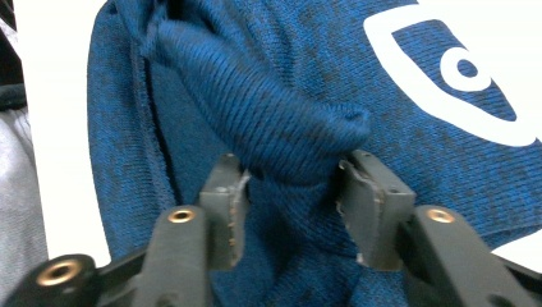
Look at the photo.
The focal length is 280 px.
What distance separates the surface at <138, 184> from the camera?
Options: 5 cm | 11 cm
11 cm
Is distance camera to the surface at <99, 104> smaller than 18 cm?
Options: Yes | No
Yes
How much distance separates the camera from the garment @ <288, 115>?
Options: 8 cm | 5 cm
8 cm
